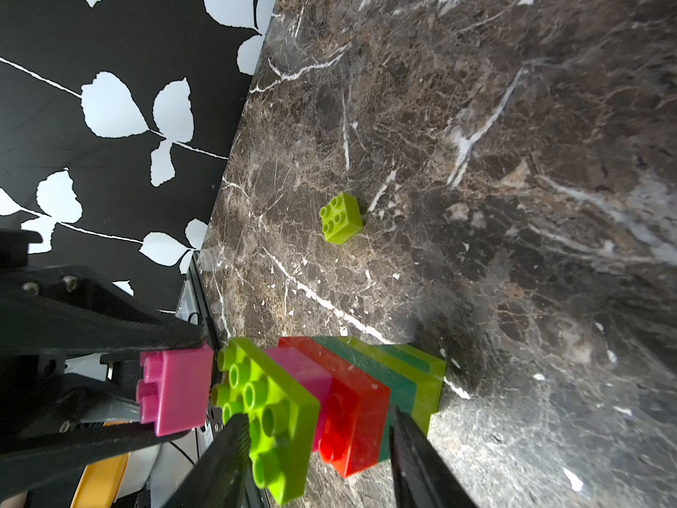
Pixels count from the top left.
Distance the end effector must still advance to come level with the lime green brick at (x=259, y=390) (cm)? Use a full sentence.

In the gripper's forward direction, the gap from the tips to the lime green brick at (x=259, y=390) measures 1.2 centimeters.

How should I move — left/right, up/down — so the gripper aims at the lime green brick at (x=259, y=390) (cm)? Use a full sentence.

To face the lime green brick at (x=259, y=390) head-on, the hand should translate 2.2 centimeters left and 0.0 centimeters up.

